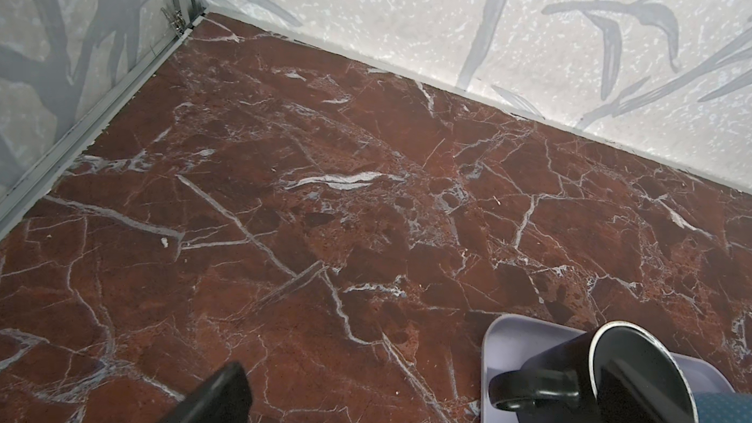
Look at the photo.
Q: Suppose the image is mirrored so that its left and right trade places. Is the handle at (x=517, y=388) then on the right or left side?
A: Left
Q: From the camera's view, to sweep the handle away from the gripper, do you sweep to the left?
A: No
